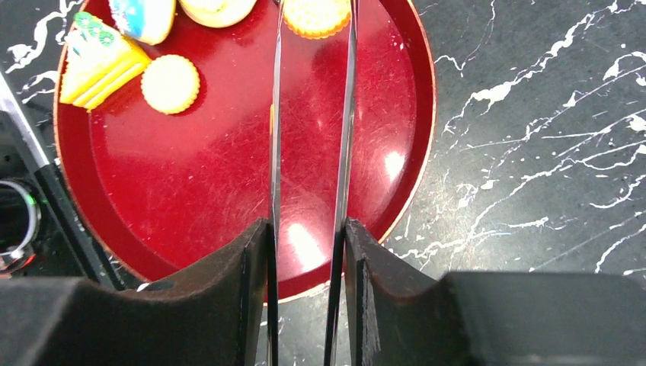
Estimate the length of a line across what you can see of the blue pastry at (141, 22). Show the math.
True size ≈ 4.3 cm
Endpoints: (116, 22), (172, 22)
Apparent size = 172 - 116 = 56 px
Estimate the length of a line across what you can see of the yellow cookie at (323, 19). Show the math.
True size ≈ 3.8 cm
Endpoints: (283, 19), (350, 19)
Apparent size = 350 - 283 = 67 px
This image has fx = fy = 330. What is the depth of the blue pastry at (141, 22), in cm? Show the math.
Distance = focal length × true size / apparent size = 330 × 4.3 / 56 = 25.3 cm
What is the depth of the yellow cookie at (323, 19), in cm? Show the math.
Distance = focal length × true size / apparent size = 330 × 3.8 / 67 = 18.7 cm
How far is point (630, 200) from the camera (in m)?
0.23
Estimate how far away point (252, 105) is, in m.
0.27
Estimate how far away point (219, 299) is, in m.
0.07
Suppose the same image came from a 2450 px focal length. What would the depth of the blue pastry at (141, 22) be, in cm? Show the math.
Distance = focal length × true size / apparent size = 2450 × 4.3 / 56 = 188.1 cm
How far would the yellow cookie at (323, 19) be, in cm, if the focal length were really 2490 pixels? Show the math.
Distance = focal length × true size / apparent size = 2490 × 3.8 / 67 = 141.2 cm
